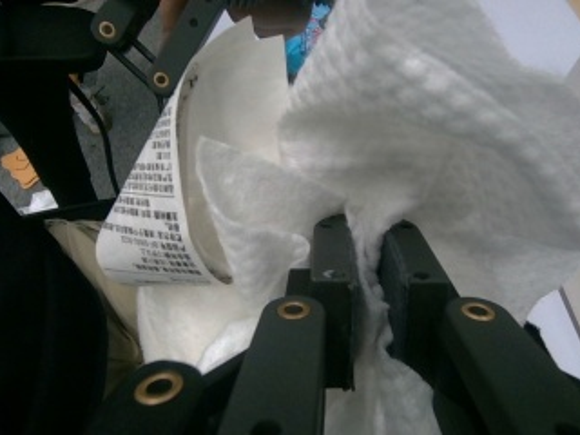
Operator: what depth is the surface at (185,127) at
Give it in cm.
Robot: about 13.7 centimeters
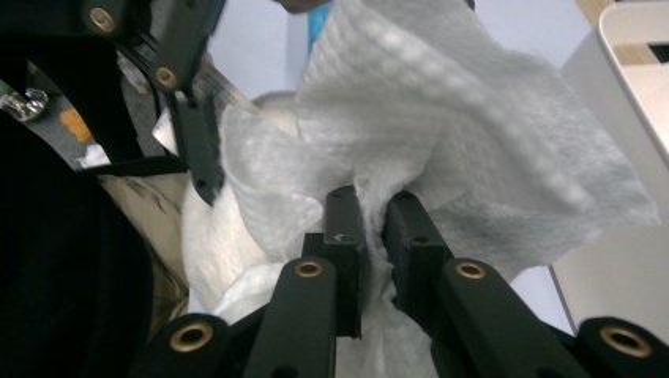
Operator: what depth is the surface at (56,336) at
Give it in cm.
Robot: about 29.8 centimeters
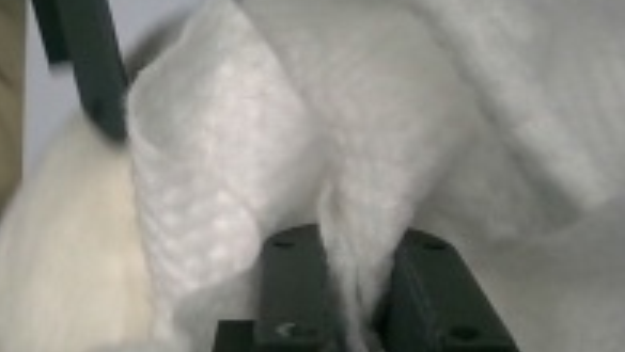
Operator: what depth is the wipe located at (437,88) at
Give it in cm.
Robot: about 11.8 centimeters
